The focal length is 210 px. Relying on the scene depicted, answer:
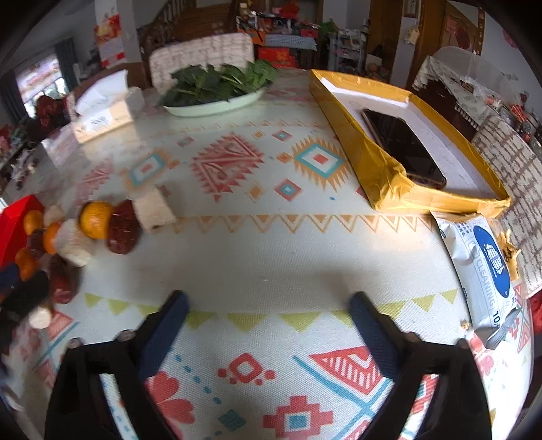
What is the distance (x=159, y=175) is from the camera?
184 mm

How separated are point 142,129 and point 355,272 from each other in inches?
13.47

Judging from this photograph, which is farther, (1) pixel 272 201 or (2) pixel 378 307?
(1) pixel 272 201

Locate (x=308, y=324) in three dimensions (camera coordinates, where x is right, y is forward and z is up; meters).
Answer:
(0.023, 0.110, -0.052)

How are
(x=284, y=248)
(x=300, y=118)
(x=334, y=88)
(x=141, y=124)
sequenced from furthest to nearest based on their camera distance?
(x=334, y=88) → (x=141, y=124) → (x=300, y=118) → (x=284, y=248)

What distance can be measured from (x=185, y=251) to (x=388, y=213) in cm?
16.2

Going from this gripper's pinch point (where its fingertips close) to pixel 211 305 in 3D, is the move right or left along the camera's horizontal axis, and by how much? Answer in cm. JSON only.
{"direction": "left", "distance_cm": 3.5}

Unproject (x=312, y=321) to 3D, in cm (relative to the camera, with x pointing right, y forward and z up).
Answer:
(2.6, 11.1, -5.1)

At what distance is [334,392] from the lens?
8.6 cm

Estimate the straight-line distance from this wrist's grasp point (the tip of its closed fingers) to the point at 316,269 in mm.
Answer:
33

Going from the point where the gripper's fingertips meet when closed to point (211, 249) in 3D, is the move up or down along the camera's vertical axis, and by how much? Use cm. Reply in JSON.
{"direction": "up", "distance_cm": 2.5}

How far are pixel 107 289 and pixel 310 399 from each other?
0.510 feet

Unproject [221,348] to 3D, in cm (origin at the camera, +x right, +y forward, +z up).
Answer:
(-2.6, 10.2, -6.5)

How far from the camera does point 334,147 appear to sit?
207 mm

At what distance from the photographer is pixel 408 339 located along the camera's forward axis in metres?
0.062

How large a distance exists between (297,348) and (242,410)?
49 millimetres

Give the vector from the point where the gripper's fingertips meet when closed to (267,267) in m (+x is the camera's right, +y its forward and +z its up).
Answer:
(-0.001, 0.001, 0.015)

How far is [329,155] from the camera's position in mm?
197

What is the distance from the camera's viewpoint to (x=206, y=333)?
107 mm

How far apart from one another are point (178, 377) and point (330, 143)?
251 mm

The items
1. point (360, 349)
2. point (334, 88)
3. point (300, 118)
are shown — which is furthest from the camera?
point (334, 88)

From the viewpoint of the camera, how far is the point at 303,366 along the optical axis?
0.096 m

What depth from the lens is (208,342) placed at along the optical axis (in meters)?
0.104

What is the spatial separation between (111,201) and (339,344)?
23.3cm

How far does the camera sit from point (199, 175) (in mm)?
181

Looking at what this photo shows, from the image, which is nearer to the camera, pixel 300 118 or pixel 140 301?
pixel 140 301

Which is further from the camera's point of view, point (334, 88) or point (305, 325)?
point (334, 88)
